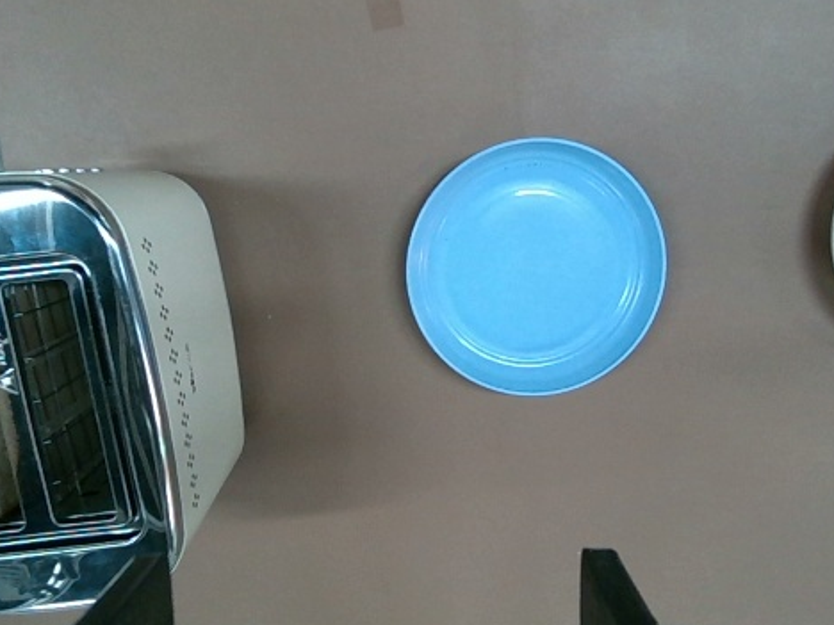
Scanning the image from left to right, would you reach the toaster after or before the gripper?

Before.

Is the toaster lost if only the left half of the frame is kept?

No.

